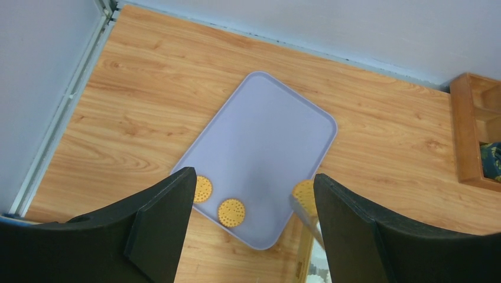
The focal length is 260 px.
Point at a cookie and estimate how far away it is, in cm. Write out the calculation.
Position in the image: (232, 209)
Edges: (231, 198), (231, 227)
Size in pixels = 227 - 198 = 29 px
Real size ≈ 4.8 cm
Distance from the camera = focal length · real size / size in pixels = 260 · 4.8 / 29 = 43.0 cm
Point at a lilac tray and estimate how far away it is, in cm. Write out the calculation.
Position in the image: (258, 150)
Edges: (213, 221), (298, 94)
Size in pixels = √((298 - 213)² + (221 - 94)²) = 153 px
Real size ≈ 30.7 cm
Distance from the camera = focal length · real size / size in pixels = 260 · 30.7 / 153 = 52.2 cm
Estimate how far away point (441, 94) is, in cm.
62.3
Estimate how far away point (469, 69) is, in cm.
59.3
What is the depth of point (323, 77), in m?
0.577
